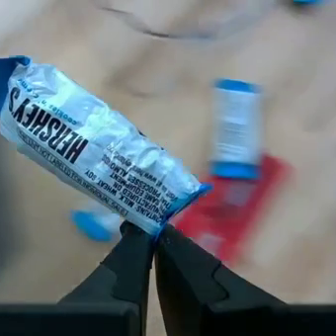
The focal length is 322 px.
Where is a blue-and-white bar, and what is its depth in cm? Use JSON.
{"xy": [85, 148], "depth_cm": 9.6}
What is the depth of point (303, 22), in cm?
31.9
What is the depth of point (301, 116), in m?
0.301
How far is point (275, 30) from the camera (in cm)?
31.6
